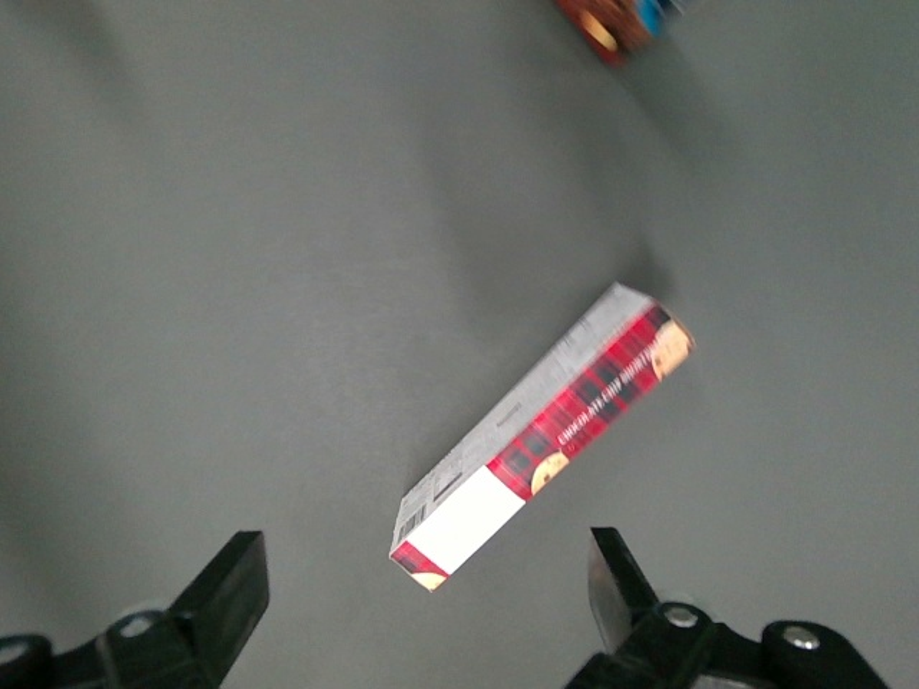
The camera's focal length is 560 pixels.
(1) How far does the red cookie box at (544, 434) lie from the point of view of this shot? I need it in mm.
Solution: 335mm
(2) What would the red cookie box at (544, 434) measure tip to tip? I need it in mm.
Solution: 227mm
